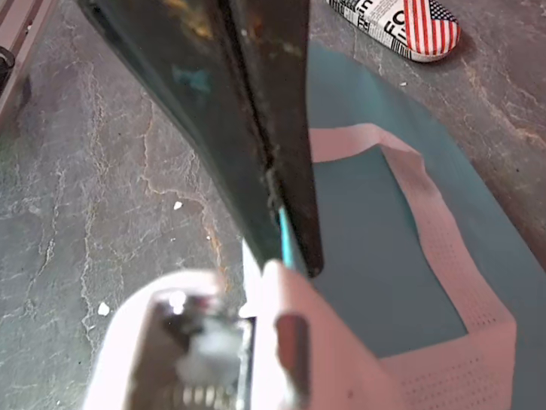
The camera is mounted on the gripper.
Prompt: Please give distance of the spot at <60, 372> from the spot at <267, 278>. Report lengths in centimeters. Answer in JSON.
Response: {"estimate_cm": 32.3}

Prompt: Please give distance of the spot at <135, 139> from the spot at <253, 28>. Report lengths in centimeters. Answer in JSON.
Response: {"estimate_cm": 38.0}

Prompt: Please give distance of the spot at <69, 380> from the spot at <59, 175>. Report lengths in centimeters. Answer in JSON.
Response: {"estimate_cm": 15.6}

